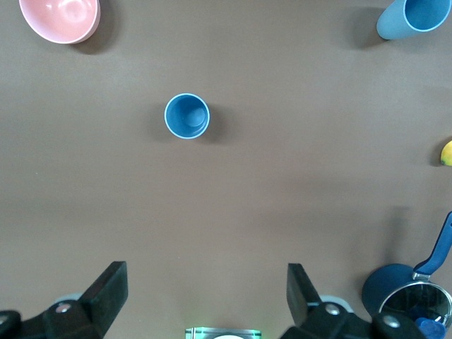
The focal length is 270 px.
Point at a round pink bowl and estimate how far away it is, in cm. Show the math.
Location: (63, 21)
Endpoints: (27, 21), (99, 21)
Apparent size = 99 - 27 = 72 px
Actual size ~ 12.5 cm
Distance = focal length * actual size / apparent size = 270 * 12.5 / 72 = 46.9 cm
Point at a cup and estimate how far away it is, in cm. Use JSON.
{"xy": [187, 114], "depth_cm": 57.3}
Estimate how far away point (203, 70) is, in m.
0.558
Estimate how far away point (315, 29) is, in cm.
54.2
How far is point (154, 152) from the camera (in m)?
0.595
